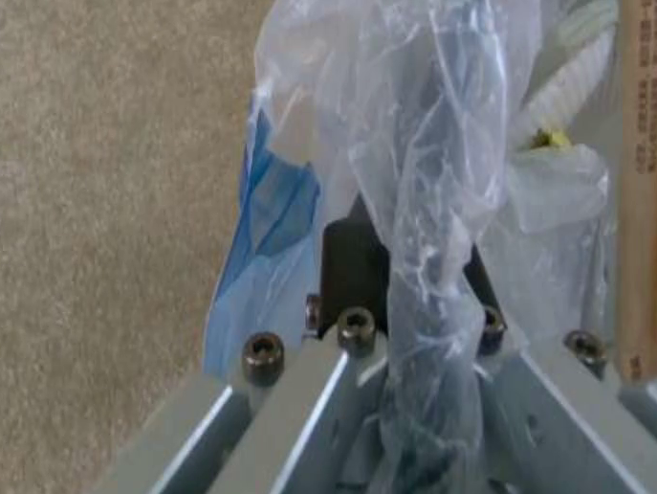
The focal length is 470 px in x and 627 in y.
Prompt: Which is nearer to us in this shot, pixel <211, 59> or pixel <107, 321>?
Response: Pixel <107, 321>

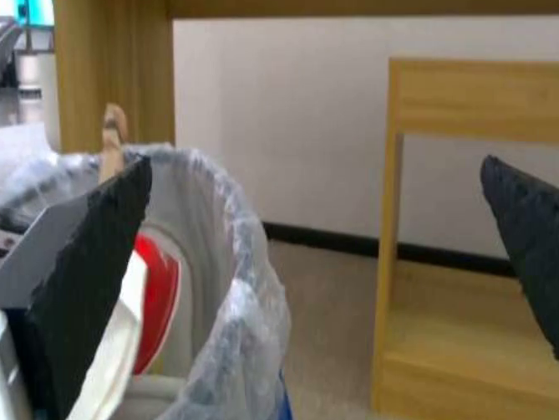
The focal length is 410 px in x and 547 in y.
Prompt: Which is nearer to us in this shot, pixel <316, 337> or pixel <476, 99>?
Response: Pixel <476, 99>

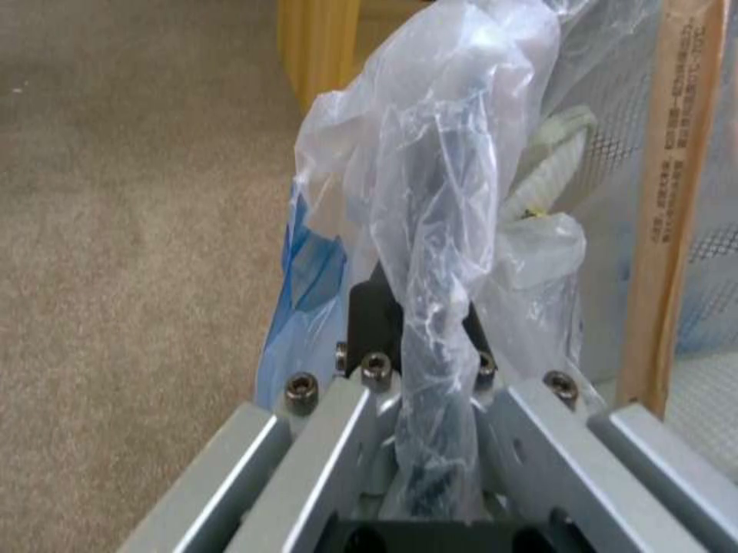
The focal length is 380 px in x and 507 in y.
Prompt: Which is nearer to us in this shot, the wooden stick @ <676, 192> or pixel <247, 188>?
Response: The wooden stick @ <676, 192>

